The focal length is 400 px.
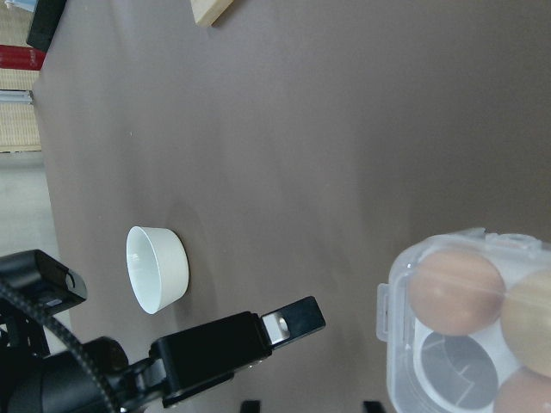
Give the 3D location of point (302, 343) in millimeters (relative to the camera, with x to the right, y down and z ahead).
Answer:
(24, 127, 365)

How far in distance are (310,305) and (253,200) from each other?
0.542 feet

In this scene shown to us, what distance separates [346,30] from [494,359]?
223 millimetres

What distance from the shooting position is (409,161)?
0.255 metres

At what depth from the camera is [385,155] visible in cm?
26.9

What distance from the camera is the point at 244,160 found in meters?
0.398

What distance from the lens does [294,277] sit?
14.22 inches

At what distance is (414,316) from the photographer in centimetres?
22.6

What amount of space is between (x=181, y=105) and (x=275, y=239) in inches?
8.75

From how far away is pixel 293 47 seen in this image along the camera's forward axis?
32.3 cm

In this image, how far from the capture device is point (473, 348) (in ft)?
0.638

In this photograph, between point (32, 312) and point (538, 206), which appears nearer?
point (32, 312)

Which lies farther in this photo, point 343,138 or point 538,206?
point 343,138

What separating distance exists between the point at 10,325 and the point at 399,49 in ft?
0.956

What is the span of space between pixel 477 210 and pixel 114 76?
0.608 meters

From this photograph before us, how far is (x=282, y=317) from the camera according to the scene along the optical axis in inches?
9.63

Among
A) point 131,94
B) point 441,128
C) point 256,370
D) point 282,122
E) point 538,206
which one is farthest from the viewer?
point 131,94

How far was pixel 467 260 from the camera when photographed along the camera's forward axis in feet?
0.673

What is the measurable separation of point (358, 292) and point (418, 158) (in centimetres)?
11.4

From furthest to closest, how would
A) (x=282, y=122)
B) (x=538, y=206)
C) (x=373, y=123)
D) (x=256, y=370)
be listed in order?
1. (x=256, y=370)
2. (x=282, y=122)
3. (x=373, y=123)
4. (x=538, y=206)

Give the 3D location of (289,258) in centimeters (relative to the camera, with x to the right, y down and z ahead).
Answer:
(1.2, 4.9, 36.3)

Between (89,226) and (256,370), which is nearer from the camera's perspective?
(256,370)

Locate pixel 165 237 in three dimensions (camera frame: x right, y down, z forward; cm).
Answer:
(-14.7, 4.2, 52.9)
